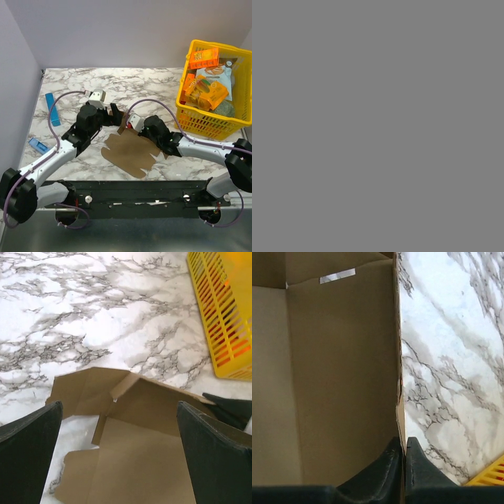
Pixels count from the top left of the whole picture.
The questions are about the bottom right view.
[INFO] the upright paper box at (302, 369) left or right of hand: left
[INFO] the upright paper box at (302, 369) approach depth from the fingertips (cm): 6.2
